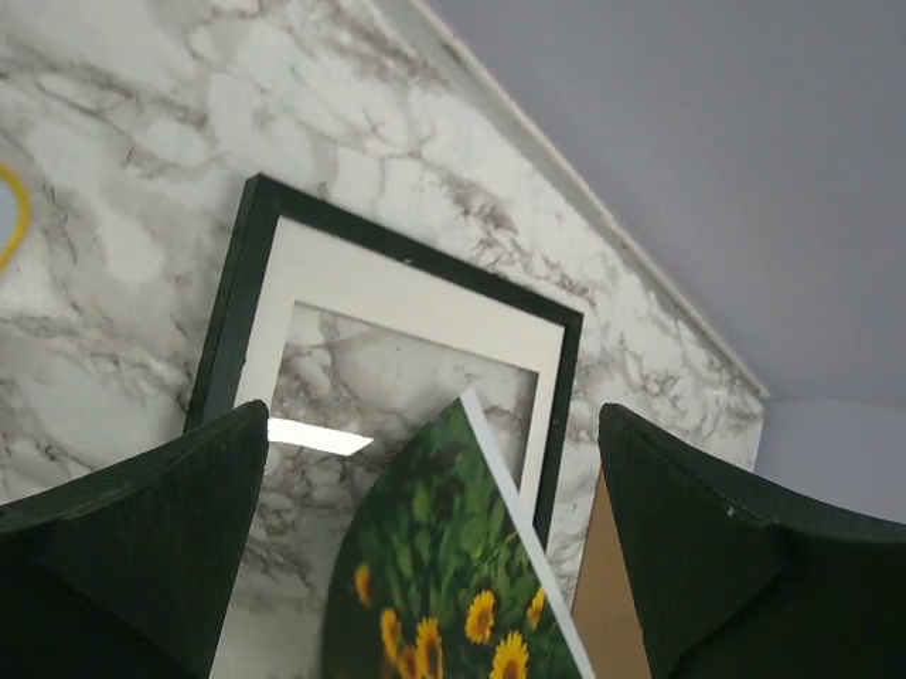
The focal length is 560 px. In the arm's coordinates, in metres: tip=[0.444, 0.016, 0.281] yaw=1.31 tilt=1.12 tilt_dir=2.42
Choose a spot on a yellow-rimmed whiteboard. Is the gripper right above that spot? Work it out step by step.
Yellow-rimmed whiteboard: pixel (14, 191)
Where the gripper would land: (168, 397)
Offset right in the image ≈ -0.080 m
Offset up in the image ≈ 0.098 m
Image right, in the arm's axes = (cos(yaw), sin(yaw)) = (cos(1.31), sin(1.31)) = (0.258, 0.966)
Image up, in the arm's axes = (-sin(yaw), cos(yaw)) = (-0.966, 0.258)
Move = offset right × image right + offset up × image up = -0.080 × (0.258, 0.966) + 0.098 × (-0.966, 0.258) = (-0.115, -0.052) m
Goal = tip + move = (0.444, 0.016) + (-0.115, -0.052) = (0.329, -0.036) m
Length of the move = √((-0.115)² + (-0.052)²) = 0.126 m
Lined up (within 0.02 m)? 0.126 ≥ 0.02, so no
